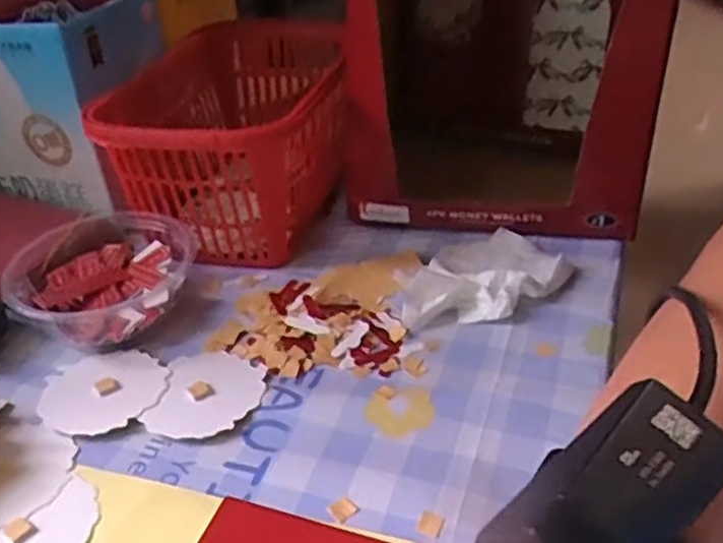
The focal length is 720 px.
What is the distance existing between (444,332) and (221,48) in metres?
0.32

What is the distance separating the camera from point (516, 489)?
0.34 metres

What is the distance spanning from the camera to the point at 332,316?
437 mm

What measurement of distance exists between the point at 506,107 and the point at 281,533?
411mm

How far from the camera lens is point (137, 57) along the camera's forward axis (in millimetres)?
536

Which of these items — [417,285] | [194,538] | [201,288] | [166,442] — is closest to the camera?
[194,538]

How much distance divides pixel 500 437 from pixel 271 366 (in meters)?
0.13

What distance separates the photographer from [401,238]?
529mm

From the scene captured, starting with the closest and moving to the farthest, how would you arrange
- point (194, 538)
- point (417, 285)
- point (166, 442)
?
point (194, 538), point (166, 442), point (417, 285)

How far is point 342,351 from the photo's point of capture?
1.376ft

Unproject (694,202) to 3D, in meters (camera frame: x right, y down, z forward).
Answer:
(1.118, -0.231, 2.462)

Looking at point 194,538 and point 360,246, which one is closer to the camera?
point 194,538

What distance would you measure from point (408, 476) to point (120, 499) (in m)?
0.14

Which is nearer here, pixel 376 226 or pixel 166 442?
pixel 166 442

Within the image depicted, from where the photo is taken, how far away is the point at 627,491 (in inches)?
6.98

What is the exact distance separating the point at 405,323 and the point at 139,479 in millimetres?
172

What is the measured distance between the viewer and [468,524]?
31.9cm

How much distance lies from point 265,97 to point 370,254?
0.21 m

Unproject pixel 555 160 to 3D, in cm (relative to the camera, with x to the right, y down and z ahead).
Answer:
(16.8, -9.6, 62.8)

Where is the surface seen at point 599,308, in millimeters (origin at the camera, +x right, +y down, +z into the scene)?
(143, 22, 437)

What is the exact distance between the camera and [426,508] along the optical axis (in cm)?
32.6

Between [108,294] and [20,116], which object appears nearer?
[108,294]

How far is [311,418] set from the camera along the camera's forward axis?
14.81 inches
